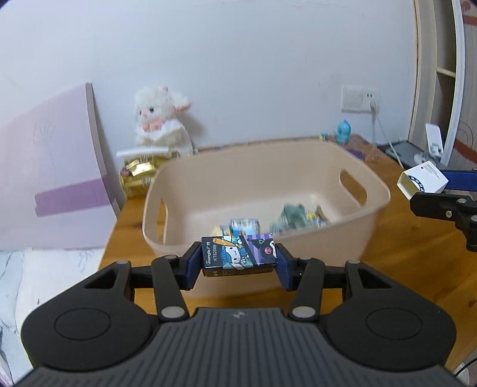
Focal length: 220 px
How long is the dark cartoon-printed card box at (235, 254) at its longest point (centimeters)?
approximately 4.5 centimeters
Along the viewing direction, how far away is the large beige plastic tub at (209, 188) (centimeters)?
approximately 38.6 centimeters
From the camera, how far is the dark cartoon-printed card box at (235, 254) (centimeters)?
approximately 13.6 centimeters
Tell me how far into the scene the white box at (423, 178) sits, measured from the camera. [centimeters]
approximately 13.5 centimeters
I'm about to grab the dark cartoon-printed card box at (235, 254). How wide is it (centimeters)?
approximately 2.5 centimeters
